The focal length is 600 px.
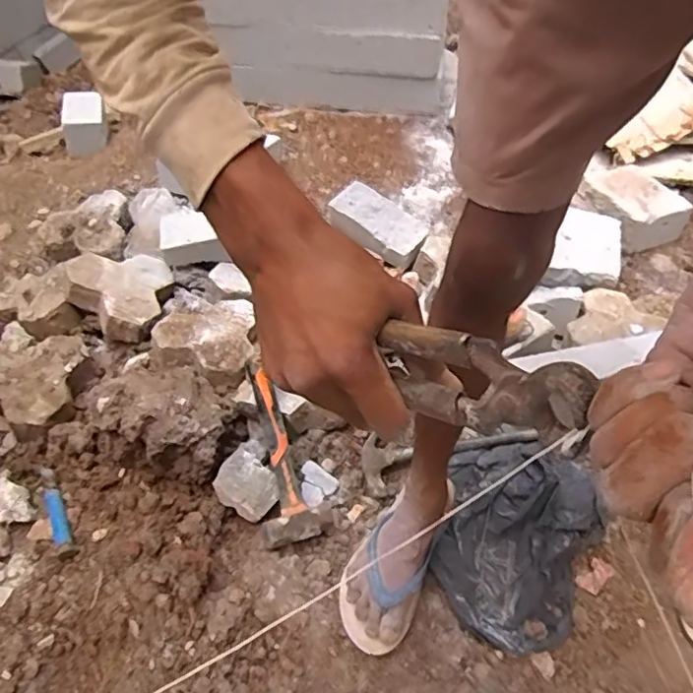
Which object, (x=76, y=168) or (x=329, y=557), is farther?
(x=76, y=168)

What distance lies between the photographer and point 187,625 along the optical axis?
818 mm

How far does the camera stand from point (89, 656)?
81.4cm

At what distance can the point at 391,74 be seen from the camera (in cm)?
154.0

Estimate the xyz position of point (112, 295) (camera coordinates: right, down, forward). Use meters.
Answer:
(-0.426, -0.092, 1.097)

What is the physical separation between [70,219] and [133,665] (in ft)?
2.873

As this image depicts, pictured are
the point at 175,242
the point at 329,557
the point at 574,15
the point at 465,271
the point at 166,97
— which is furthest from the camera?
the point at 175,242

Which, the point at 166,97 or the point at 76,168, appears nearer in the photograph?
the point at 166,97

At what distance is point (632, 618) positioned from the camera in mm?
841

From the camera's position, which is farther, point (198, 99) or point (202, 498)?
point (202, 498)

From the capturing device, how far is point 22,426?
1.000 metres

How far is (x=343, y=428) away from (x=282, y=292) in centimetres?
67.4

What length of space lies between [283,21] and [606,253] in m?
0.915

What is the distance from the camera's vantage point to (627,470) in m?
0.200

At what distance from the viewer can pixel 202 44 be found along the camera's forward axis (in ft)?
1.101

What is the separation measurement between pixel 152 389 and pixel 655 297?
102.9 centimetres

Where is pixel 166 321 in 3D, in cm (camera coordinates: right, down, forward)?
(-32.5, -4.5, 108.9)

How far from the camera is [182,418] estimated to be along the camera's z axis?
876 mm

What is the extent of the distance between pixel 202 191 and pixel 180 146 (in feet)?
0.085

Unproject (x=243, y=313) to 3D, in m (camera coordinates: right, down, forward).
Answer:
(-0.189, -0.061, 1.107)

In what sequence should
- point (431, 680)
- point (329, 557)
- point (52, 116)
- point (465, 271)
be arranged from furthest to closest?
point (52, 116), point (329, 557), point (431, 680), point (465, 271)

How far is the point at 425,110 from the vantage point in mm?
1573

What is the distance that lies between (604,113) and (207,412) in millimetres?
670
